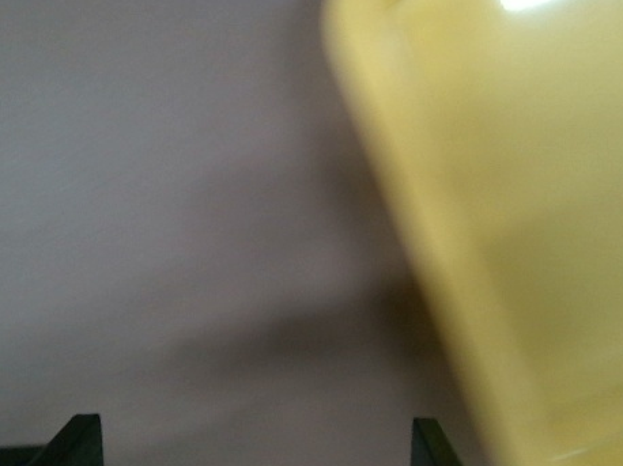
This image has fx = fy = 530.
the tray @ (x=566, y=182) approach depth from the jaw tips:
0.065 metres
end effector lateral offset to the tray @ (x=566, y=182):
right 0.125 metres
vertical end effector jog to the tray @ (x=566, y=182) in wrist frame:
up 0.076 metres
